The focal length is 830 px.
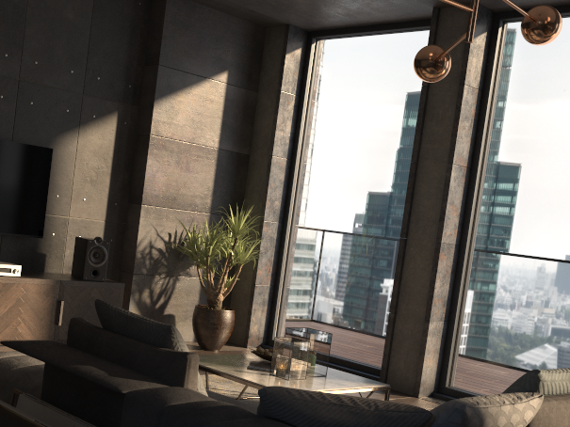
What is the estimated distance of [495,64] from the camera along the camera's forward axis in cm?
659

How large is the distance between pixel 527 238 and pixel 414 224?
85cm

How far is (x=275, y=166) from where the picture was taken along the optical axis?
7.77 metres

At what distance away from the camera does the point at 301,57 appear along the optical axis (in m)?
7.90

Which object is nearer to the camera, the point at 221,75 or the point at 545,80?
the point at 545,80

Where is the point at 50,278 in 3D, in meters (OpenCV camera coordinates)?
(-1.78, 0.49, 6.20)

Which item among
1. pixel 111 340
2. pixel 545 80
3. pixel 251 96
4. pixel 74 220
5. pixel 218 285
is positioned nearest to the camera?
pixel 111 340

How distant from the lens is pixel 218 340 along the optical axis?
283 inches

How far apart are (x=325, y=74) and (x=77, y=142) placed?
239 cm

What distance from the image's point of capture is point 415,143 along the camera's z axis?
263 inches

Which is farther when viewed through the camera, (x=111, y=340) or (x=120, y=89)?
(x=120, y=89)

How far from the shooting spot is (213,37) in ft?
24.7

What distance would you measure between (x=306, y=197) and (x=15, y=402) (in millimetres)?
4717

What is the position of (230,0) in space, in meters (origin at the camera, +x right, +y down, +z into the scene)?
(-0.47, -1.80, 7.17)

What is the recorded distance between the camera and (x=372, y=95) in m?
7.39

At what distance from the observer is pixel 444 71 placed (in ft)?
14.4

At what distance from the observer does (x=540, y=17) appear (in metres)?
4.17

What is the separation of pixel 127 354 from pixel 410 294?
3.88 metres

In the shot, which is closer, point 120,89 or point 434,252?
point 434,252

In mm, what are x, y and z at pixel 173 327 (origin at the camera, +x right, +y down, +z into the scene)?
(-402, 414, 2972)

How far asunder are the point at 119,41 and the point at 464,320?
11.9 feet

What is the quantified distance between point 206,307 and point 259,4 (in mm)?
2648

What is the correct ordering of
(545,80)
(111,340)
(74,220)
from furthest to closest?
(74,220), (545,80), (111,340)
